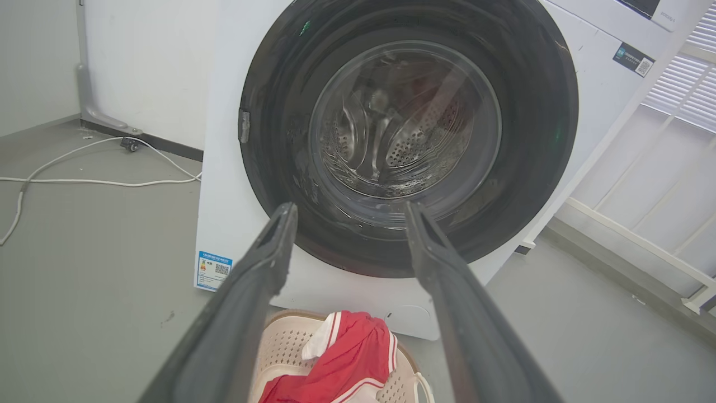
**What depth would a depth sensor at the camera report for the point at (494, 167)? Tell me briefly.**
Somewhere near 45cm.

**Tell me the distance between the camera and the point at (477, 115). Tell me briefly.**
Approximately 43cm.

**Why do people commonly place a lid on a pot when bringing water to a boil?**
A lid traps heat, so the water boils sooner.

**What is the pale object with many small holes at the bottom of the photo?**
A laundry basket

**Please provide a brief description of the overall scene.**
A white front-loading washing machine with a dark round door stands on a grey floor. In front of it is a pale perforated basket holding red and white clothing, and two dark gripper fingers extend into view from the bottom. A pale cable lies on the floor to the left, and white railings are visible on the right.

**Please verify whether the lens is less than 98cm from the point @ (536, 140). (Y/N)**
Y.

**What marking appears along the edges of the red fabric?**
White stripes or trim

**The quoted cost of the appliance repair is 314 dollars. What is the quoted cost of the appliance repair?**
314 dollars

